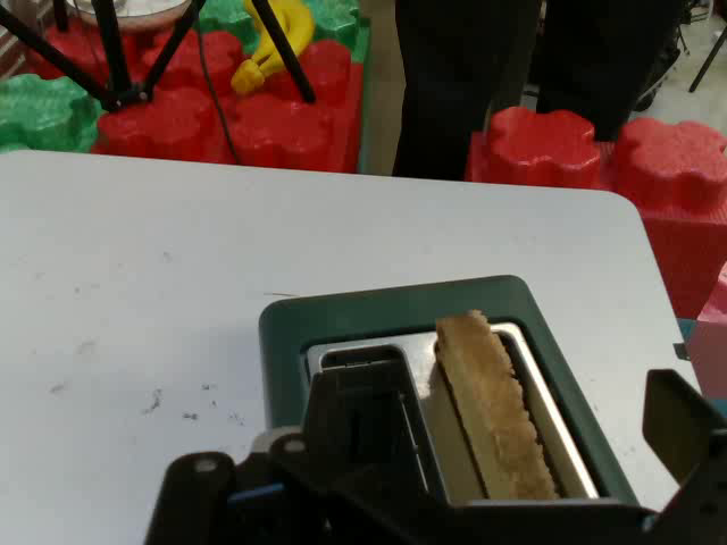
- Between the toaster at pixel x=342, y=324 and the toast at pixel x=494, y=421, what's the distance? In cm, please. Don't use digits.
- ten centimetres
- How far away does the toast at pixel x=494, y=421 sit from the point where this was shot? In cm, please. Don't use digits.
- twenty-two centimetres
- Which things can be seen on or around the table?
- Toaster, bread slice, black gripper, red and green blocks, tripod legs, yellow object
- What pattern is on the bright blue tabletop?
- The tabletop isn't bright blue; it is plain white or light grey with some dark marks.
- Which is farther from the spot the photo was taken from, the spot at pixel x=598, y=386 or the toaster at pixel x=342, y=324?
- the spot at pixel x=598, y=386
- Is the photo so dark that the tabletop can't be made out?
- No, the scene is lit well enough to see the tabletop clearly.
